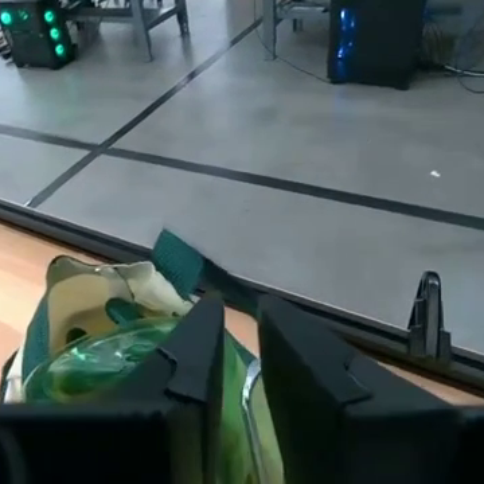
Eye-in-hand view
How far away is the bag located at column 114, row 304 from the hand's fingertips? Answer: Around 13.3 cm to the bag.
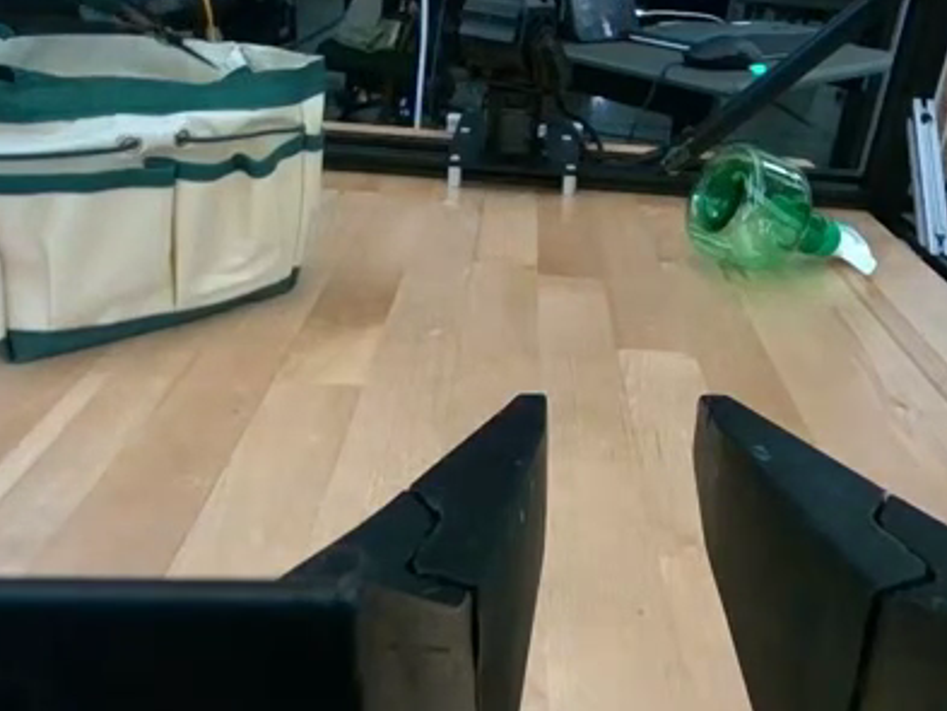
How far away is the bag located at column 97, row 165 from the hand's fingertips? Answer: Around 37.0 cm to the bag.
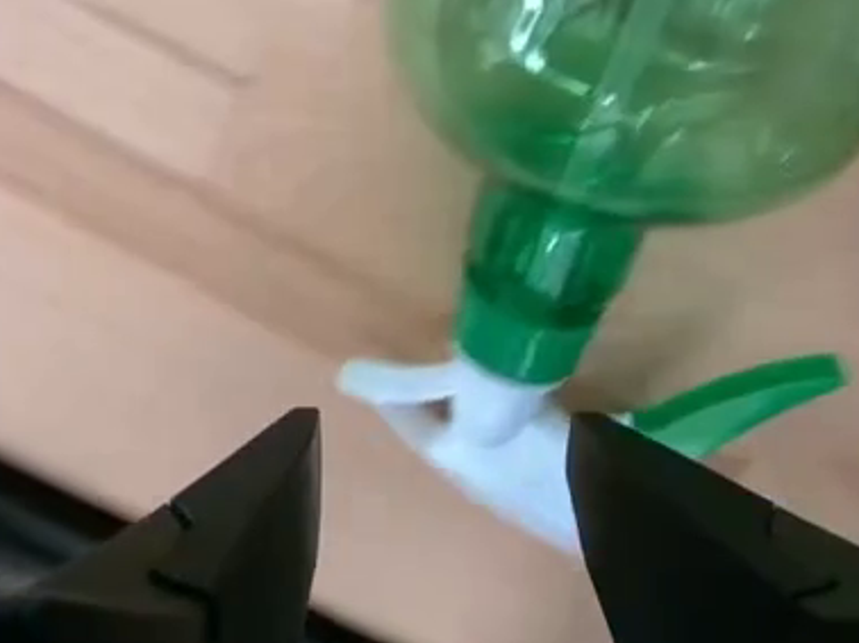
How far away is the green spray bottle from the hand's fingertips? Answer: Around 7.6 cm to the green spray bottle.
